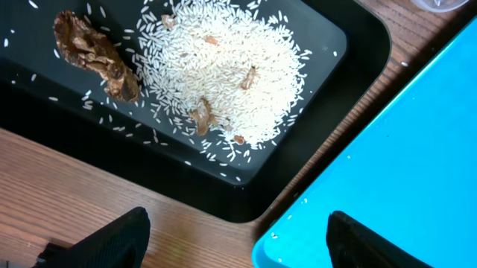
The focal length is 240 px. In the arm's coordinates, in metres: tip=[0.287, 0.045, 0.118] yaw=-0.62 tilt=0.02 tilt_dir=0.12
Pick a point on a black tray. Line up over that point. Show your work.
Black tray: at (55, 123)
Spot straight below the gripper: (236, 113)
Offset right in the image ≈ -0.146 m
Offset up in the image ≈ -0.004 m
Image right, in the arm's axes = (cos(yaw), sin(yaw)) = (cos(-0.62), sin(-0.62)) = (0.814, -0.581)
Image up, in the arm's axes = (-sin(yaw), cos(yaw)) = (0.581, 0.814)
Move = offset right * image right + offset up * image up = -0.146 * (0.814, -0.581) + (-0.004) * (0.581, 0.814) = (-0.121, 0.082) m
Goal = tip + move = (0.287, 0.045) + (-0.121, 0.082) = (0.166, 0.127) m
Distance to move = sqrt((-0.121)^2 + 0.082^2) = 0.146 m
Lined up already (within 0.02 m)? 0.146 >= 0.02, so no
